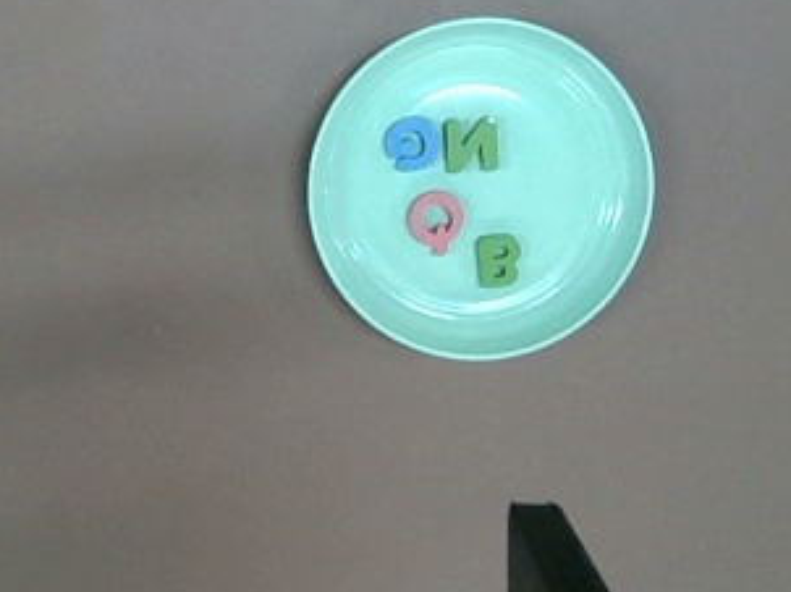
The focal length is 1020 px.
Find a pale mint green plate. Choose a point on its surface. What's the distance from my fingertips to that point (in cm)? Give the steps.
Where the fingertips would meet: at (209, 525), depth ≈ 16.4 cm
Pale mint green plate: at (540, 166), depth ≈ 59.3 cm
Ahead = object depth − fingertip depth = 59.3 − 16.4 = 42.9 cm
Right of the fingertips ≈ 16.6 cm
Down from the fingertips ≈ -5.4 cm
Total distance = √(ahead² + right² + down²) = √(42.9² + 16.6² + (-5.4)²) = 46.3 cm
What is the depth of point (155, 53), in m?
0.59
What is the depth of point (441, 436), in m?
0.62
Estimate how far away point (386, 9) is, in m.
0.59
